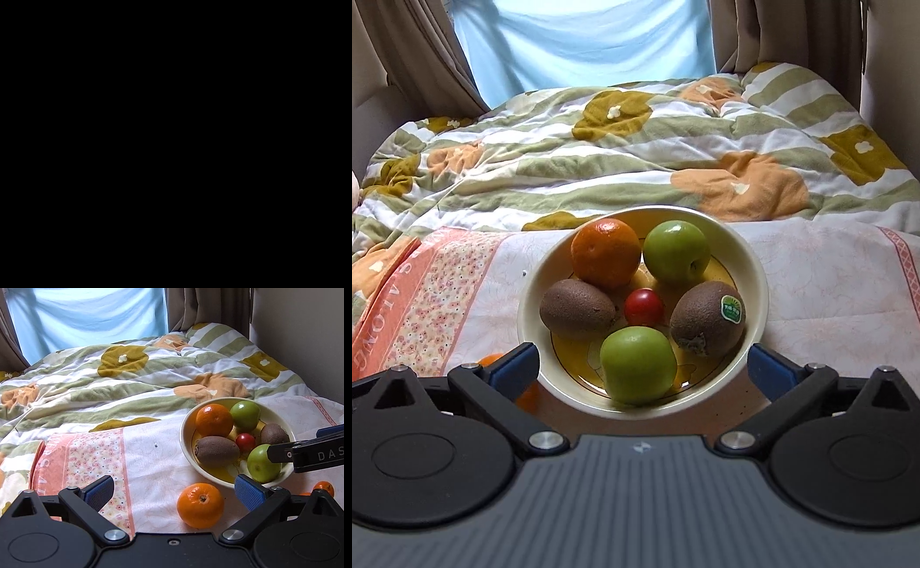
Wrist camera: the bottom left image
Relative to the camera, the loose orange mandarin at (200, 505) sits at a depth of 8.7 inches.
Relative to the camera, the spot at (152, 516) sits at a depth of 10.0 inches.
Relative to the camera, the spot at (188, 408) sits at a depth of 27.2 inches.
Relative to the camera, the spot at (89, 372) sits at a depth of 35.5 inches.
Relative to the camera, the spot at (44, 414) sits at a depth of 28.5 inches.
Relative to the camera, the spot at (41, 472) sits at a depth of 11.9 inches.
